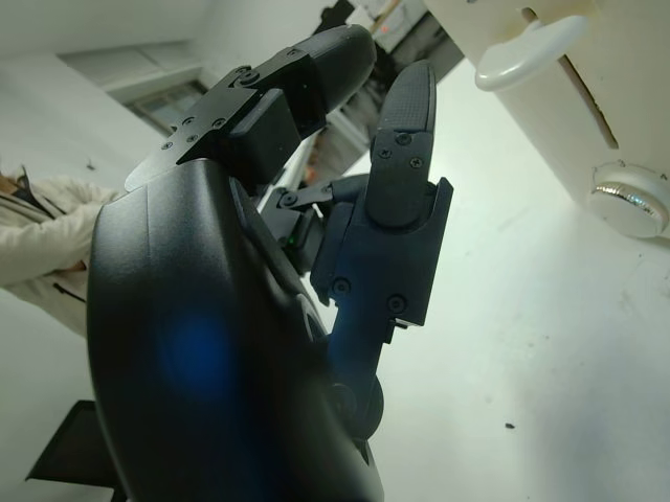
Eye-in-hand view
| the surface at (97,55) ↔ the surface at (19,40) distance | 3 ft |
| the surface at (107,47) range from camera | 10 ft |
| camera-nearest of the surface at (97,55) and the surface at (64,41) | the surface at (64,41) |
| lens-to-surface at (63,386) distance | 5 ft |
| viewer distance to the surface at (40,391) | 4 ft |
| the surface at (19,40) range from camera | 7 ft |
